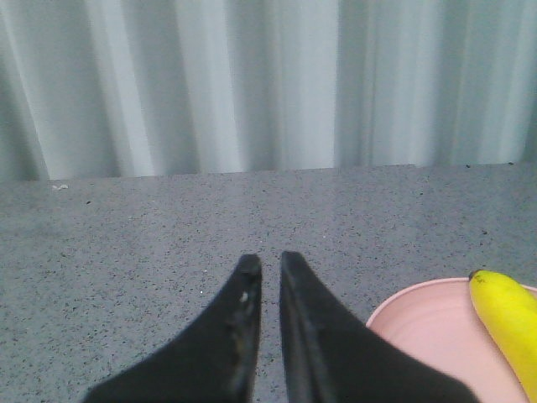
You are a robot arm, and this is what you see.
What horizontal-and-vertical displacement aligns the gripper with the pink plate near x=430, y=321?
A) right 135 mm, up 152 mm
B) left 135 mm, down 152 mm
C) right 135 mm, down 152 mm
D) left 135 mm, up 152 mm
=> C
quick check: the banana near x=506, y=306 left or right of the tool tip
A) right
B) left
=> A
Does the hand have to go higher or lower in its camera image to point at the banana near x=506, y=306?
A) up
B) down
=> B
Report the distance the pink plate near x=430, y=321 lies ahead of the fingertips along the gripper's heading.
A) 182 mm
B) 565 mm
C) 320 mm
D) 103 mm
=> A
